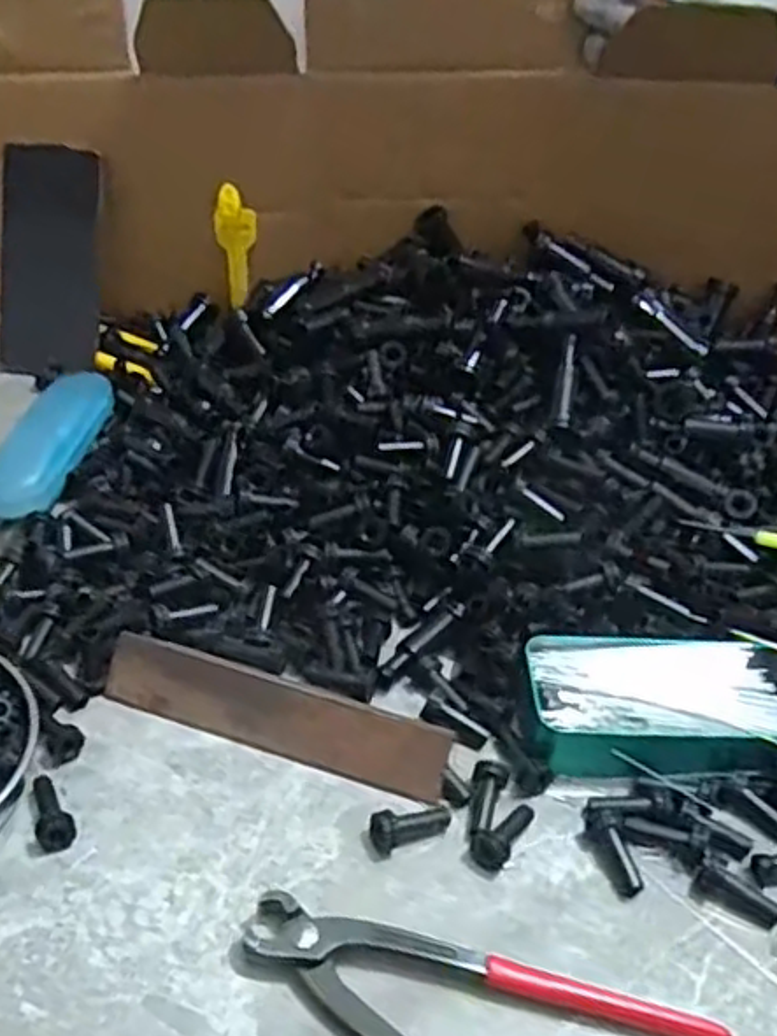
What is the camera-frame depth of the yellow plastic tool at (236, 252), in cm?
77.1
